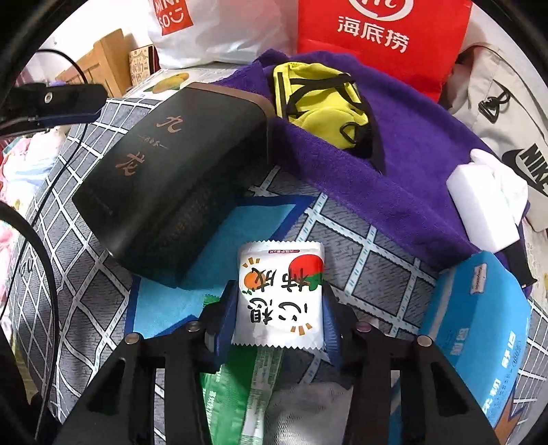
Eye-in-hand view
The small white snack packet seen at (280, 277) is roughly 4.4 cm across.
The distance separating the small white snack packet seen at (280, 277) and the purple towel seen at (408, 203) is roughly 8.8 cm.
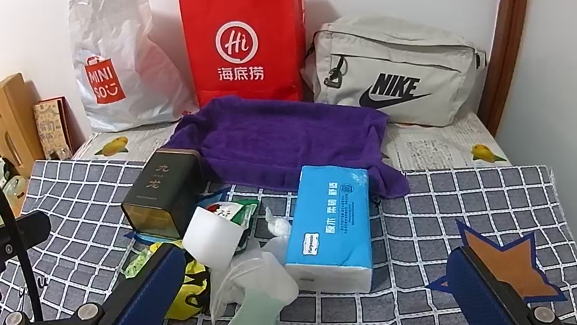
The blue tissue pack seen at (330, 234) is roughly 8.4 cm across.
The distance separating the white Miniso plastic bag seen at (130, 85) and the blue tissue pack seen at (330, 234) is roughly 47.3 cm.
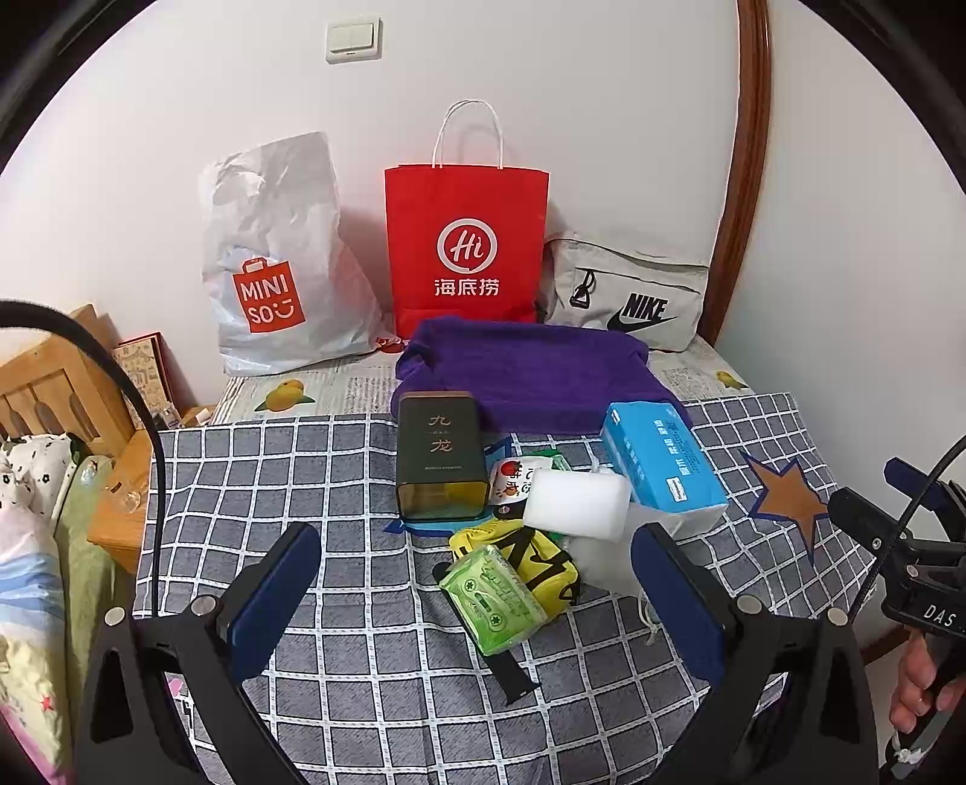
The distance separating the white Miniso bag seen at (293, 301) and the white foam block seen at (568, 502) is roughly 39.6 cm.
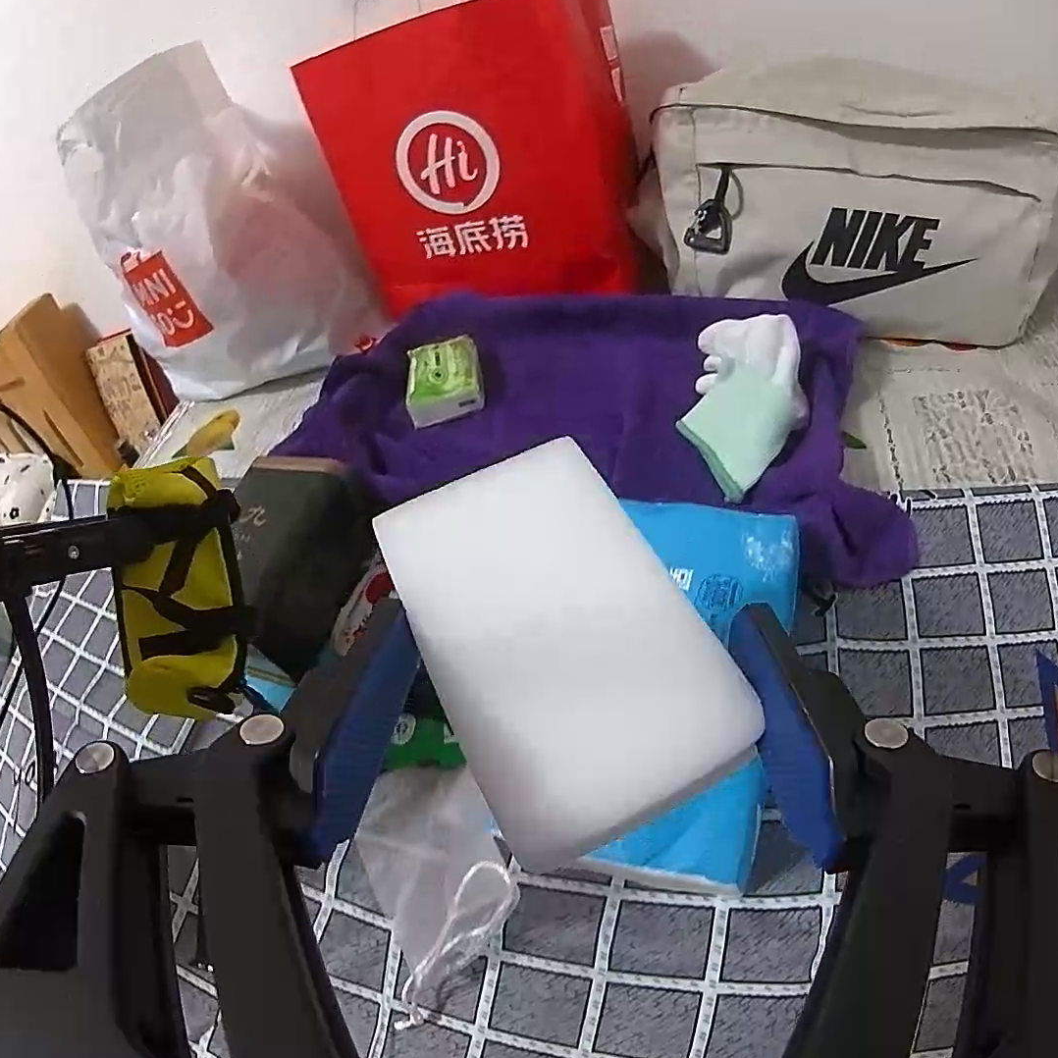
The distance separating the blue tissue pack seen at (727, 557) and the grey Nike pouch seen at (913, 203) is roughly 29.6 cm.
